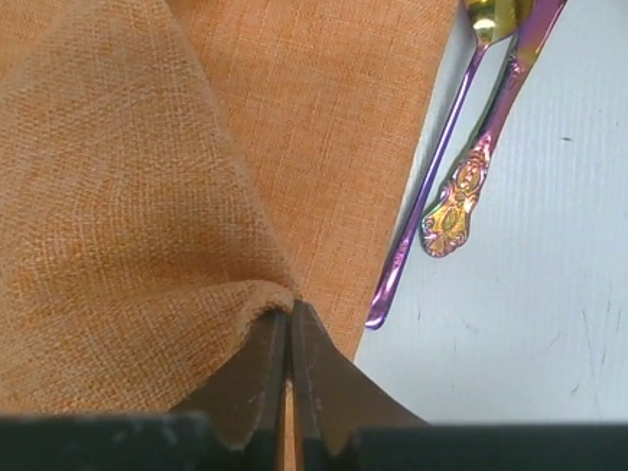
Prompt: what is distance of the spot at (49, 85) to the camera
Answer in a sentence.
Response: Judging by eye, the spot at (49, 85) is 164 mm from the camera.

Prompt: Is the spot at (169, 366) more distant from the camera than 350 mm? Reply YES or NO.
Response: NO

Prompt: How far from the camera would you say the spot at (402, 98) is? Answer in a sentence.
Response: In this image, the depth of the spot at (402, 98) is roughly 282 mm.

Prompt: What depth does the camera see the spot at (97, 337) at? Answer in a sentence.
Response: The scene depth at the spot at (97, 337) is 147 mm.

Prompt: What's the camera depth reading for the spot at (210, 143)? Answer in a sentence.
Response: From the viewpoint of this photo, the spot at (210, 143) is 164 mm away.

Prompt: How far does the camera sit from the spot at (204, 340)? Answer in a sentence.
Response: Looking through the camera, the spot at (204, 340) is about 140 mm away.

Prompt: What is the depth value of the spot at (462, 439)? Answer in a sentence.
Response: The range from the camera to the spot at (462, 439) is 33 mm.

